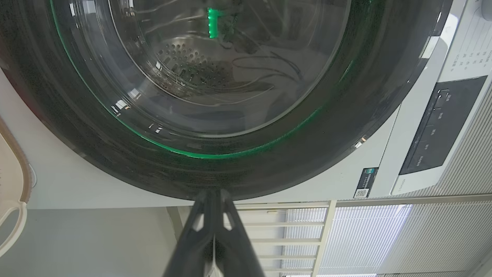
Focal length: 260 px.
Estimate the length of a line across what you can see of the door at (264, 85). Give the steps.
Actual size ≈ 48.3 cm
Edge pixels: (14, 85), (412, 85)
Size in pixels = 412 − 14 = 398 px
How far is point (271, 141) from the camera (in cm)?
36.2
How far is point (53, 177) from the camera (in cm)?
46.4
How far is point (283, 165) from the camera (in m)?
0.36
